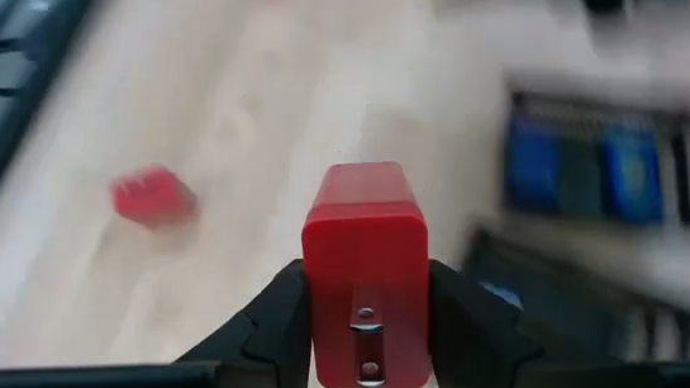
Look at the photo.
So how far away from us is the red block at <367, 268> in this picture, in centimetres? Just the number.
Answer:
9.2
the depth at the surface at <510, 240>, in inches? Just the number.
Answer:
13.4
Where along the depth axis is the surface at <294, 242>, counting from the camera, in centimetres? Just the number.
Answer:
34.3
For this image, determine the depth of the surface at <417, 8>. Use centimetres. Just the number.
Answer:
41.5
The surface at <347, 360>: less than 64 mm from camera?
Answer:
No.
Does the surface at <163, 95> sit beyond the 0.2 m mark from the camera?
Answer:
Yes.
